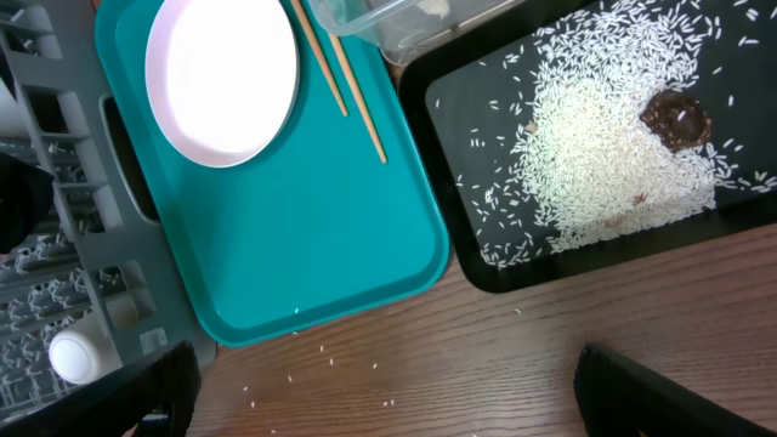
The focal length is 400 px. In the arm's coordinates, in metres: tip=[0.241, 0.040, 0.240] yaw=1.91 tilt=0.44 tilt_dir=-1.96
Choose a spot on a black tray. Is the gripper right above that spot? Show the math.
Black tray: at (489, 211)
Spot straight below the gripper: (487, 220)
Offset right in the image ≈ 0.002 m
Offset up in the image ≈ 0.007 m
Image right, in the arm's axes = (cos(yaw), sin(yaw)) = (cos(1.91), sin(1.91)) = (-0.333, 0.943)
Image up, in the arm's axes = (-sin(yaw), cos(yaw)) = (-0.943, -0.333)
Move = offset right × image right + offset up × image up = 0.002 × (-0.333, 0.943) + 0.007 × (-0.943, -0.333) = (-0.007, 0.000) m
Target = tip + move = (0.241, 0.040) + (-0.007, 0.000) = (0.234, 0.040) m
Length of the move = √((-0.007)² + 0.000²) = 0.007 m
Lined up (within 0.02 m)? 0.007 < 0.02, so yes
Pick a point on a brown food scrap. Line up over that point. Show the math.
Brown food scrap: at (679, 117)
Spot straight below the gripper: (487, 220)
Offset right in the image ≈ 0.126 m
Offset up in the image ≈ 0.078 m
Image right, in the arm's axes = (cos(yaw), sin(yaw)) = (cos(1.91), sin(1.91)) = (-0.333, 0.943)
Image up, in the arm's axes = (-sin(yaw), cos(yaw)) = (-0.943, -0.333)
Move = offset right × image right + offset up × image up = 0.126 × (-0.333, 0.943) + 0.078 × (-0.943, -0.333) = (-0.116, 0.093) m
Target = tip + move = (0.241, 0.040) + (-0.116, 0.093) = (0.125, 0.133) m
Length of the move = √((-0.116)² + 0.093²) = 0.149 m
Lined up before moving (within 0.02 m)? 0.149 ≥ 0.02, so no
